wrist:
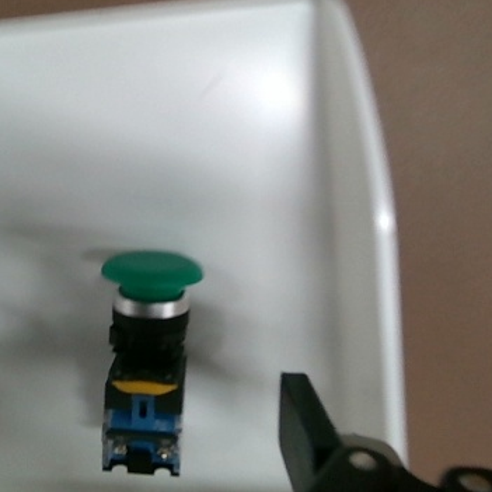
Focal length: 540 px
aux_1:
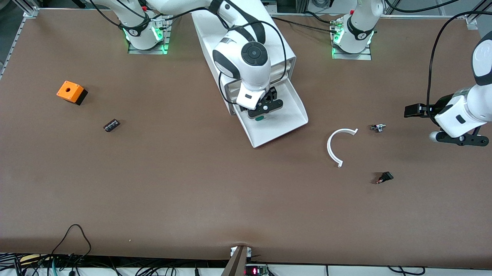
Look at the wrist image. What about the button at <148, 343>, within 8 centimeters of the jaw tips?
Yes.
